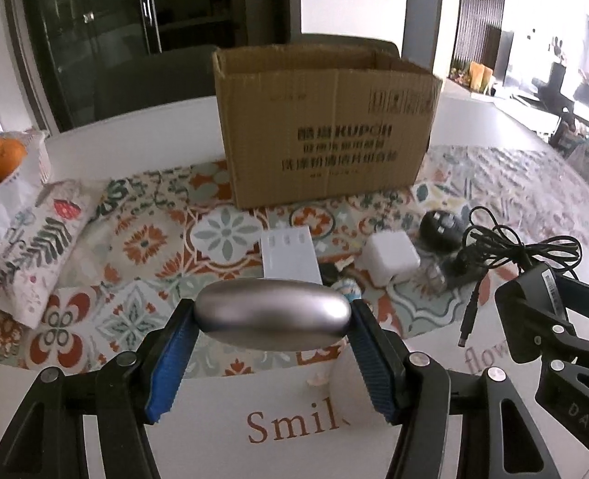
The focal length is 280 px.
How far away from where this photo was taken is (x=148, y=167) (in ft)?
1.239

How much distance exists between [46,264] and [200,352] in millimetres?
192

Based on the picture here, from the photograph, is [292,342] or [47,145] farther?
[47,145]

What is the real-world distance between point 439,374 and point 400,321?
0.174 meters

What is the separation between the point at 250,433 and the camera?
167 millimetres

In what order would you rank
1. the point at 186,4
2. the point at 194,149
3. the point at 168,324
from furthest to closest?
the point at 186,4 → the point at 194,149 → the point at 168,324

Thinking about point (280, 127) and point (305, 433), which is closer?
point (305, 433)

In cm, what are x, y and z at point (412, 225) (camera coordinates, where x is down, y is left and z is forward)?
(-1.5, -13.7, 30.7)

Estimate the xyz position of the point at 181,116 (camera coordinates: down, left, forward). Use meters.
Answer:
(-0.248, 0.225, 0.500)

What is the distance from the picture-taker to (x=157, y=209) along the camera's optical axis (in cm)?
31.5

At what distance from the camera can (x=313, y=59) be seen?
1.051ft

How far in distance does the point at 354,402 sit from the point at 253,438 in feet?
0.250

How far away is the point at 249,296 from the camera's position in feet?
0.316

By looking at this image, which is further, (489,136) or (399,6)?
(399,6)

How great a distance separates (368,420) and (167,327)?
5.75 inches

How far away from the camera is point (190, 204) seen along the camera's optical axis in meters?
0.321

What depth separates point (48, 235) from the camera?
221 mm

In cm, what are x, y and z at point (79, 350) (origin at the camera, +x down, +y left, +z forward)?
(10.5, 19.6, 19.1)

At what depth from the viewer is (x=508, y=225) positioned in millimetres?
313

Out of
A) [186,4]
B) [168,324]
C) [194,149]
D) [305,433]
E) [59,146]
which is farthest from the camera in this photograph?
[186,4]

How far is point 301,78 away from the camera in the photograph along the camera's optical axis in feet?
0.683

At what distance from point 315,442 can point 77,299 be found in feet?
0.855

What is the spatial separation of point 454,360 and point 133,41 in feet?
5.597
